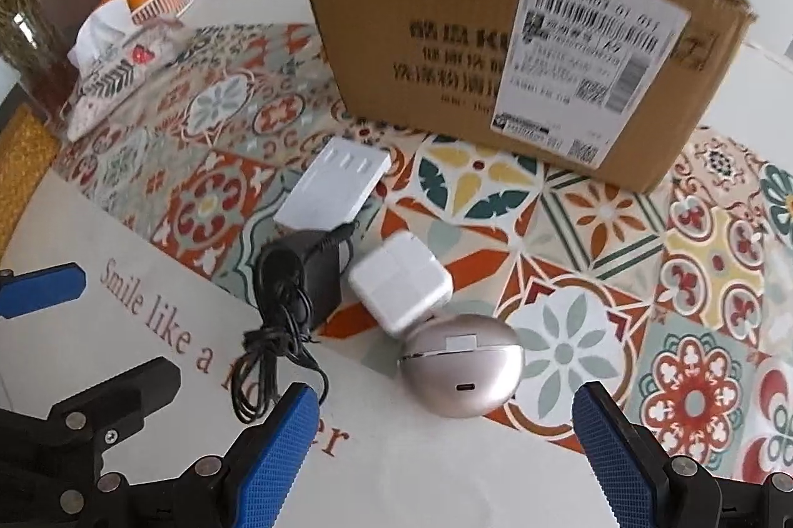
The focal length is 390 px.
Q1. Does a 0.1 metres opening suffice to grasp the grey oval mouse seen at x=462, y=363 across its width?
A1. Yes

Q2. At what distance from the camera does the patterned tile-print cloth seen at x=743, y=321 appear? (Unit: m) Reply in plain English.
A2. Looks like 0.207 metres.

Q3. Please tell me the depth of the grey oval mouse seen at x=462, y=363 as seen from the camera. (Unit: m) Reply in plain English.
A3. 0.181 metres.

